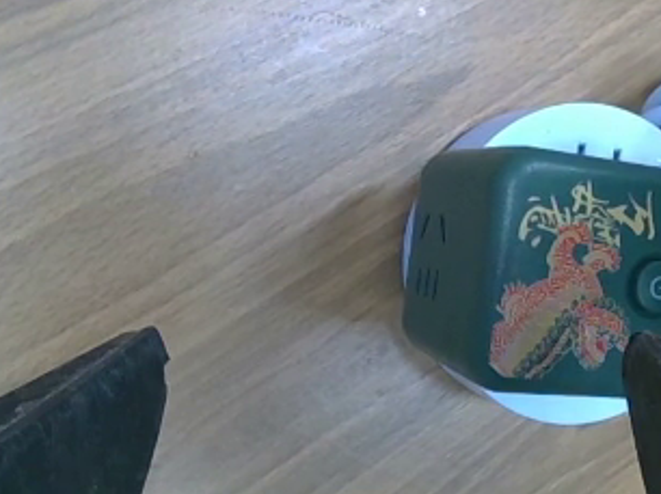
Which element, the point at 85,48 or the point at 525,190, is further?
the point at 85,48

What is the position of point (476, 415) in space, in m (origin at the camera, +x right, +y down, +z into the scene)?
(0.049, 0.056, 0.278)

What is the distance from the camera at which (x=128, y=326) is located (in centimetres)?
24.3

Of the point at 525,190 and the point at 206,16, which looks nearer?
the point at 525,190

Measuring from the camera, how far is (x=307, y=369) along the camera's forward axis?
0.260 metres

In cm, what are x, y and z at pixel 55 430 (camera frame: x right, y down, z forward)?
(-3.5, 2.4, 11.2)

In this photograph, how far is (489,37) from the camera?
27.7cm

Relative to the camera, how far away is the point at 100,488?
0.415ft

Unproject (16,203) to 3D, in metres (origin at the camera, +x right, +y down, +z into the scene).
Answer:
(-0.082, -0.011, 0.234)

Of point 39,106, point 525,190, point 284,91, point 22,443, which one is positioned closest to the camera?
point 22,443

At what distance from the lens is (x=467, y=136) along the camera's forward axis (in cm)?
26.5

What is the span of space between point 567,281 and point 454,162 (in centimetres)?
4.2

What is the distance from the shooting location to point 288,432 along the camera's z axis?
0.258m

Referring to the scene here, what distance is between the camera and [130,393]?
139mm

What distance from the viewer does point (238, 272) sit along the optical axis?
0.253 meters

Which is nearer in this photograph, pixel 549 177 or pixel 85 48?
pixel 549 177

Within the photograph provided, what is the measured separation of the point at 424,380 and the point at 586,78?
12.0 cm

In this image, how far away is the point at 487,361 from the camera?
0.605 ft

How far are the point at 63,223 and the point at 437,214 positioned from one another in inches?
4.00

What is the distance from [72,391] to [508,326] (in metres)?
0.100

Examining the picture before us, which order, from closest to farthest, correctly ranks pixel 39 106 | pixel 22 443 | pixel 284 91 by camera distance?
pixel 22 443 → pixel 39 106 → pixel 284 91

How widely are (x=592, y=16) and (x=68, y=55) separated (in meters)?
0.173

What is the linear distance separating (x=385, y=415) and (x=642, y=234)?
0.363 feet
